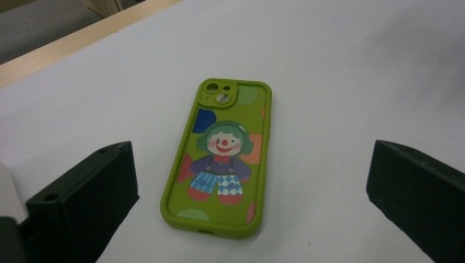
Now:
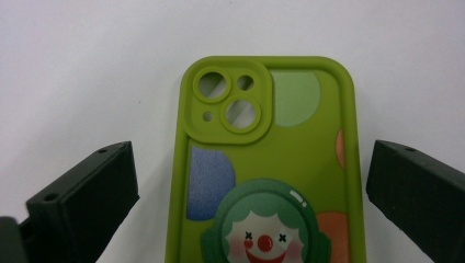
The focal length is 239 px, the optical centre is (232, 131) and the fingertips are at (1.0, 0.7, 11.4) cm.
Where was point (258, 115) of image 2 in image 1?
[229, 98]
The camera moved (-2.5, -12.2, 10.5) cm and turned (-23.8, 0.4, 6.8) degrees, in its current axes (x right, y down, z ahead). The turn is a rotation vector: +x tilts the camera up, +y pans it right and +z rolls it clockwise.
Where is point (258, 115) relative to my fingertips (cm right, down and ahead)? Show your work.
In image 1: (229, 98)
Lens distortion: small
With the camera's turn undone = (229, 98) rotated by (23.8, -0.4, -6.8) degrees = (216, -15)
Shift in y = -15 - 115 = -130 px
Pixels from centre = -15 - 131 = -146 px
Depth = (focal length * move down - pixels from centre * move ahead) / shift = (239 * (-12.2) - (-146) * 10.5) / (-130) = (-2915.8 - (-1533)) / (-130) = -1382.8 / (-130) = 10.6 cm
Right of the camera = (x - centre x) * depth / focal length = (258 - 232) * 10.6 / 239 = 1.2 cm
Down from the camera = (y - centre y) * depth / focal length = (115 - 131) * 10.6 / 239 = -0.7 cm
Offset = (right, down, depth) - fingertips = (1.2, -0.7, 10.6) - (1.0, 0.7, 11.4) = (0.2, -1.4, -0.8) cm
Between the fingers? maybe
